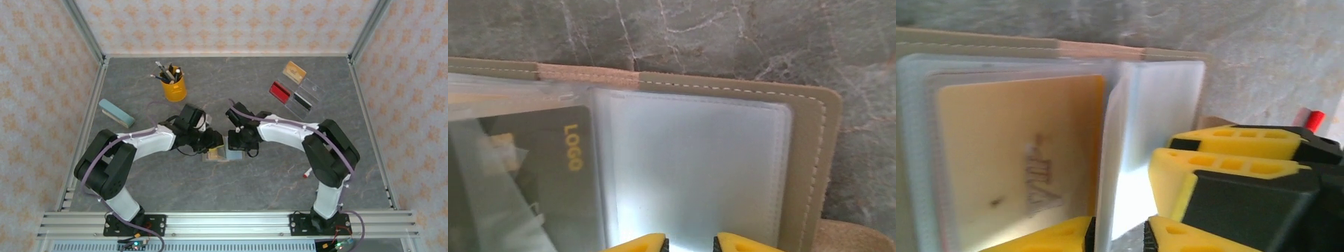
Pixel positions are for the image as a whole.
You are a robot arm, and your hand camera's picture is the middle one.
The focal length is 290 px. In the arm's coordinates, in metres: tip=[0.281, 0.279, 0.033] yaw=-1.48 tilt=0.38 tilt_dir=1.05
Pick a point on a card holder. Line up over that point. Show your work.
Card holder: pixel (813, 146)
Spot straight below the gripper: (699, 231)
Offset right in the image ≈ 0.033 m
Offset up in the image ≈ 0.034 m
Image right, in the arm's axes = (cos(yaw), sin(yaw)) = (cos(-1.48), sin(-1.48)) = (0.091, -0.996)
Image up, in the arm's axes = (-sin(yaw), cos(yaw)) = (0.996, 0.091)
Move = offset right × image right + offset up × image up = 0.033 × (0.091, -0.996) + 0.034 × (0.996, 0.091) = (0.037, -0.030) m
Target = tip + move = (0.281, 0.279) + (0.037, -0.030) = (0.318, 0.249) m
Distance to move = √(0.037² + (-0.030)²) = 0.048 m
Lined up before moving (within 0.02 m)? 0.048 ≥ 0.02, so no
